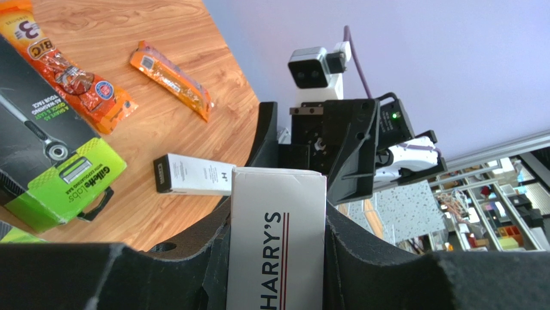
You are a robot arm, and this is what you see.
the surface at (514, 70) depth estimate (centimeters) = 66.8
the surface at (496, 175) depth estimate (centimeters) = 440.2
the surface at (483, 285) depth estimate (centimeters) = 3.1
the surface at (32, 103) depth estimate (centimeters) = 27.8
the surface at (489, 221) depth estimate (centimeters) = 404.2
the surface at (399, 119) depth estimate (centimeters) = 33.8
